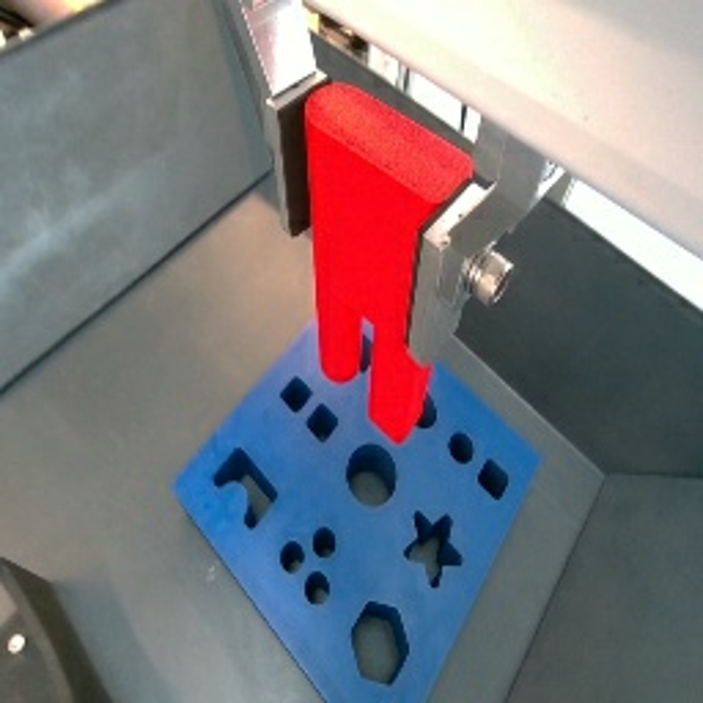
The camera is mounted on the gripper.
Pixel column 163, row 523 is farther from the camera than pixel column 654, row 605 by 7.4 centimeters.
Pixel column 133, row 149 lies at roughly 50.0 centimeters from the camera.
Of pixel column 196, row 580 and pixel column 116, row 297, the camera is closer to pixel column 196, row 580.
